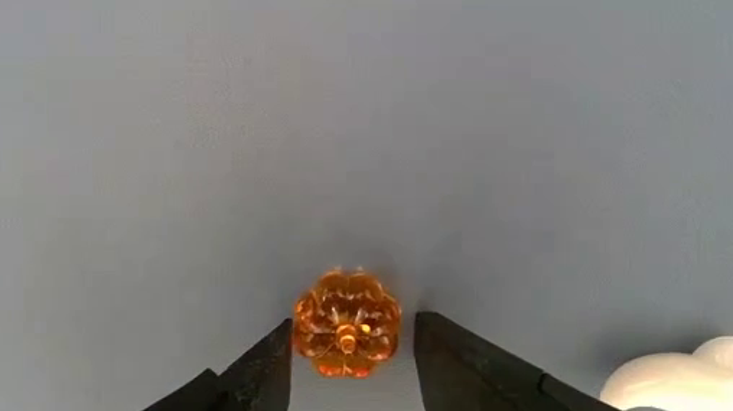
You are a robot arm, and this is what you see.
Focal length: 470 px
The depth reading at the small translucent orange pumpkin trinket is 9 centimetres.
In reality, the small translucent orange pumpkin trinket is 2 centimetres wide.
